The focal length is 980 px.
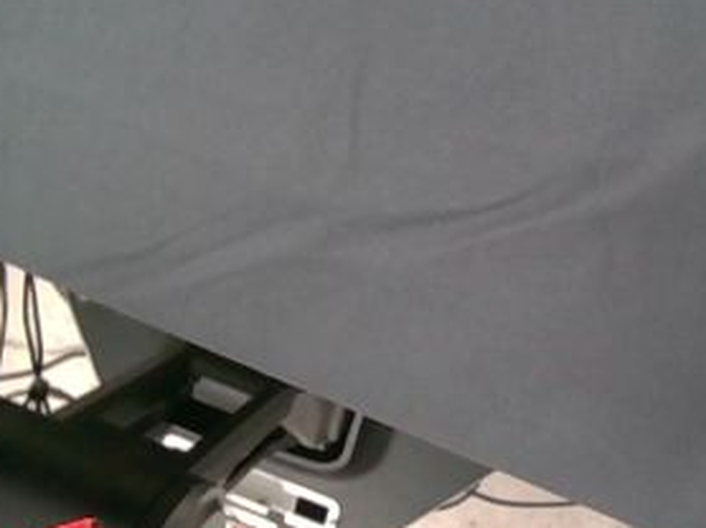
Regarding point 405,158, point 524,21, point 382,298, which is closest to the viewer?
point 524,21

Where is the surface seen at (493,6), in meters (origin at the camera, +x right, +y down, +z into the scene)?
(0.038, -0.068, 0.259)

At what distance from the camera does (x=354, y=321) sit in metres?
0.312

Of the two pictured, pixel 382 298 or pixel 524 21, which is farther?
pixel 382 298

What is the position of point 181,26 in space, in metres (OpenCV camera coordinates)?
(-0.048, -0.067, 0.290)

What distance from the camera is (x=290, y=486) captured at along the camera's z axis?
3.753 feet

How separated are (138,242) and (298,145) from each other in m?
0.067

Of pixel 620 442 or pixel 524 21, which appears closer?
pixel 524 21

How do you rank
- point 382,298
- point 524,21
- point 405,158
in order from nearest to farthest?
point 524,21, point 405,158, point 382,298

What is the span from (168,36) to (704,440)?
0.655 ft

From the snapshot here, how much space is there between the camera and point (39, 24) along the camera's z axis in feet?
0.999

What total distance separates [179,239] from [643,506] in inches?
6.75

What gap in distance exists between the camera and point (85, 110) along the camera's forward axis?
1.020 feet

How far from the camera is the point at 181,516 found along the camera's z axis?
0.617 m

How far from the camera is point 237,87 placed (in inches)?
11.51

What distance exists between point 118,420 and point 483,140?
614 mm

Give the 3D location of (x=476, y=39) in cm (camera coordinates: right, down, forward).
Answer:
(3.4, -6.1, 26.4)

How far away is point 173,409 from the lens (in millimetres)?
945

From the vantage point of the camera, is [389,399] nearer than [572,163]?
No

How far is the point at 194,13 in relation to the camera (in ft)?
0.943

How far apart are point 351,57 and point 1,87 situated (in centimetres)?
11.3

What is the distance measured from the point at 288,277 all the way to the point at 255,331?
2.4 cm

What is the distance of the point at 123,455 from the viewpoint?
0.644 meters
